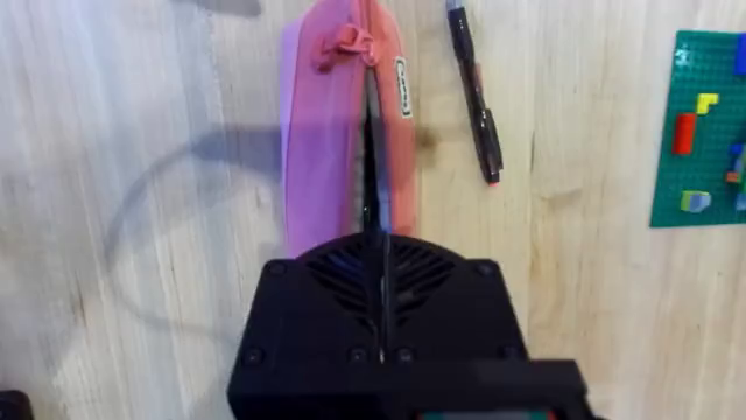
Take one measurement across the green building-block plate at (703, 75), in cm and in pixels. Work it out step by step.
True size ≈ 16.2 cm
Edges: (698, 32), (698, 225)
Size in pixels = 225 - 32 = 193 px
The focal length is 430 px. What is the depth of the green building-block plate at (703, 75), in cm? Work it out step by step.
Distance = focal length * true size / size in pixels = 430 * 16.2 / 193 = 36.1 cm
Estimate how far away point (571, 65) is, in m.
0.325
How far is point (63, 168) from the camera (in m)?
0.276
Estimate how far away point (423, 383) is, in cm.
10.5
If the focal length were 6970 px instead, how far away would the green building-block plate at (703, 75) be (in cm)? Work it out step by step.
Distance = focal length * true size / size in pixels = 6970 * 16.2 / 193 = 585.0 cm
